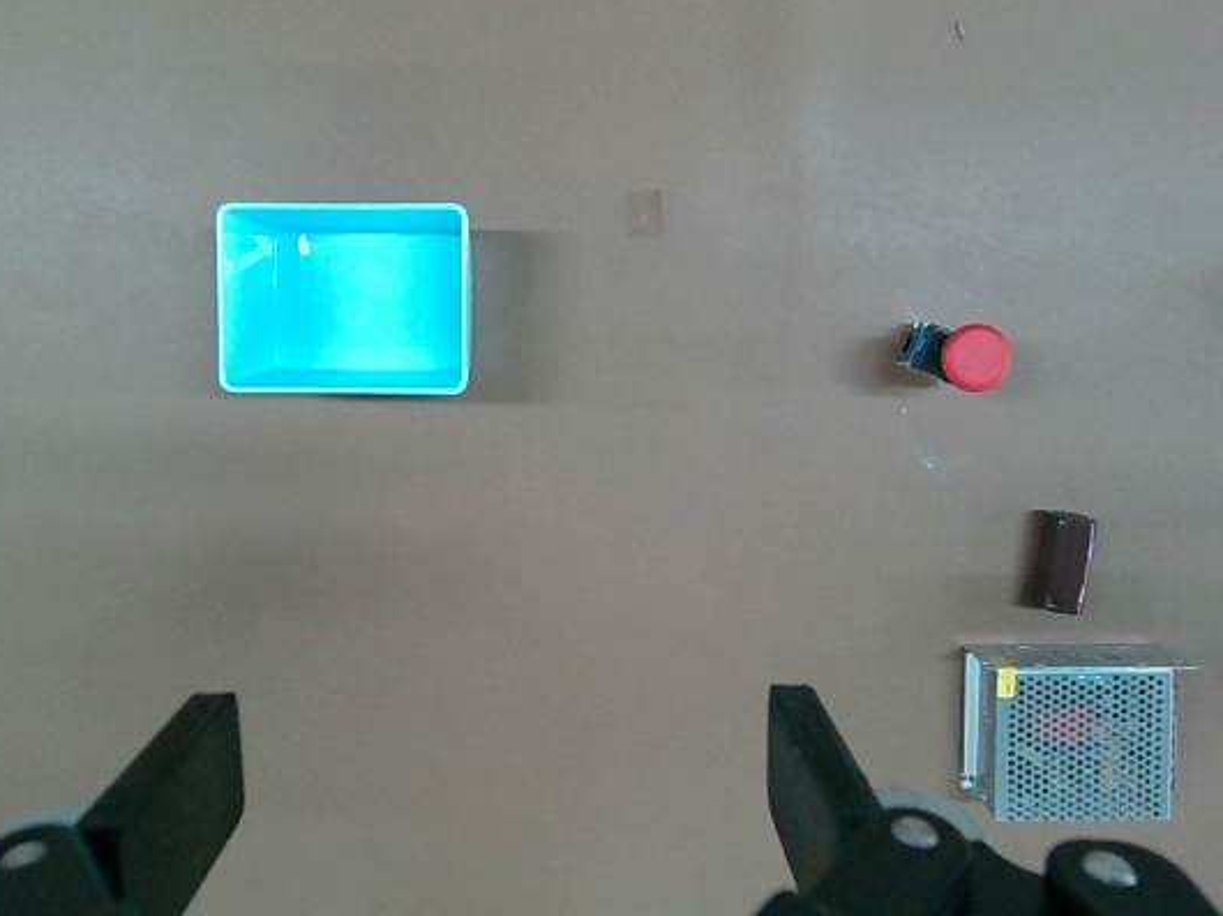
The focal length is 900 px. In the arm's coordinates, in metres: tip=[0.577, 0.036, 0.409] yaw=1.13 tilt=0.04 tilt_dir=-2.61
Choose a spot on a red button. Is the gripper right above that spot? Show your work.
Red button: at (977, 351)
Going straight down, the gripper lands at: (571, 425)
Error right in the picture ~ 0.230 m
Error up in the picture ~ 0.048 m
Picture right, in the arm's axes = (cos(yaw), sin(yaw)) = (cos(1.13), sin(1.13)) = (0.427, 0.904)
Picture up, in the arm's axes = (-sin(yaw), cos(yaw)) = (-0.904, 0.427)
Move = error right * picture right + error up * picture up = 0.230 * (0.427, 0.904) + 0.048 * (-0.904, 0.427) = (0.055, 0.228) m
Goal = tip + move = (0.577, 0.036) + (0.055, 0.228) = (0.632, 0.264) m
Distance to move = sqrt(0.055**2 + 0.228**2) = 0.235 m
Lined up (within 0.02 m)? 0.235 >= 0.02, so no
